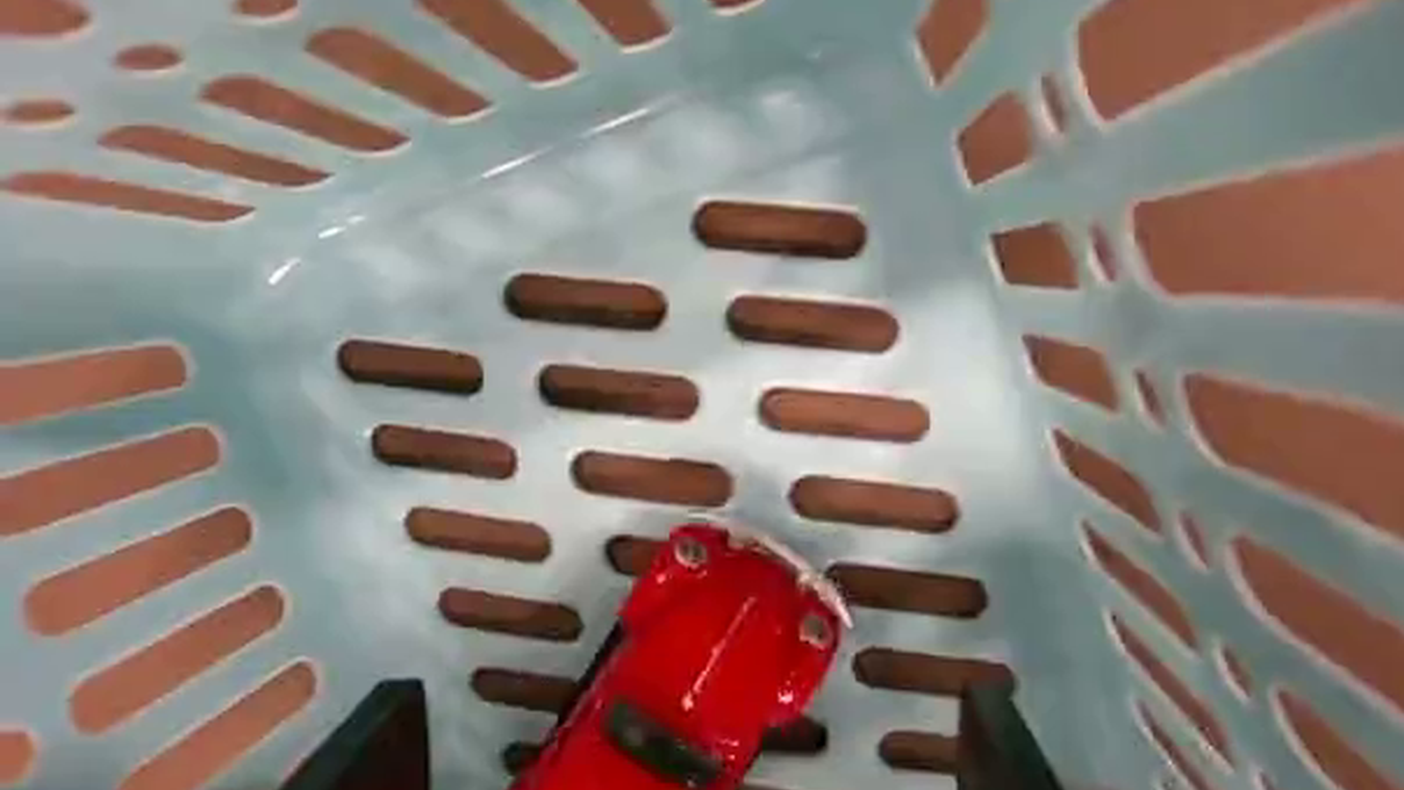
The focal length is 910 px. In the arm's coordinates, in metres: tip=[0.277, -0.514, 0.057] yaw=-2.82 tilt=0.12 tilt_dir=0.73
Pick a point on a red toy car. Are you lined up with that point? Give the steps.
Red toy car: pixel (661, 730)
Going straight down, the gripper lands at: (717, 648)
Offset right in the picture ~ -0.010 m
Offset up in the picture ~ -0.015 m
Picture right, in the arm's axes = (cos(yaw), sin(yaw)) = (cos(-2.82), sin(-2.82)) = (-0.949, -0.316)
Picture up, in the arm's axes = (-sin(yaw), cos(yaw)) = (0.316, -0.949)
Move = offset right * picture right + offset up * picture up = -0.010 * (-0.949, -0.316) + (-0.015) * (0.316, -0.949) = (0.005, 0.017) m
Goal = tip + move = (0.277, -0.514) + (0.005, 0.017) = (0.282, -0.497) m
Distance to move = sqrt(0.005**2 + 0.017**2) = 0.018 m
Lined up (within 0.02 m)? 0.018 < 0.02, so yes
